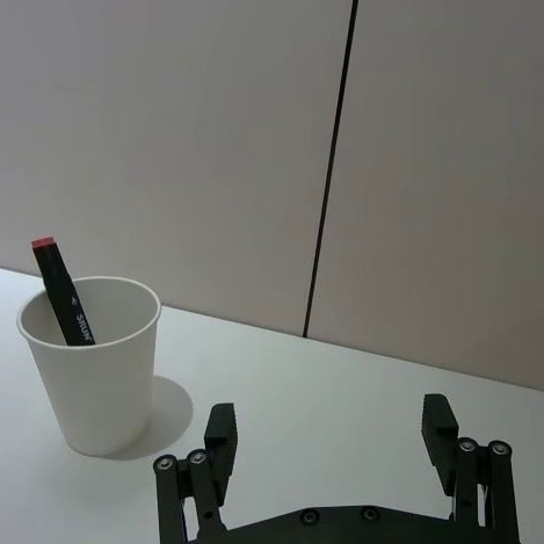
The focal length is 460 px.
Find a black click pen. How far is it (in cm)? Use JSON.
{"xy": [59, 287], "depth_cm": 31.7}
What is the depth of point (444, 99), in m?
0.371
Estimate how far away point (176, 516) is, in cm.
13.2
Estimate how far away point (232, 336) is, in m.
0.487
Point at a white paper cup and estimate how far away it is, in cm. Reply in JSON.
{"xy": [98, 385], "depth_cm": 29.5}
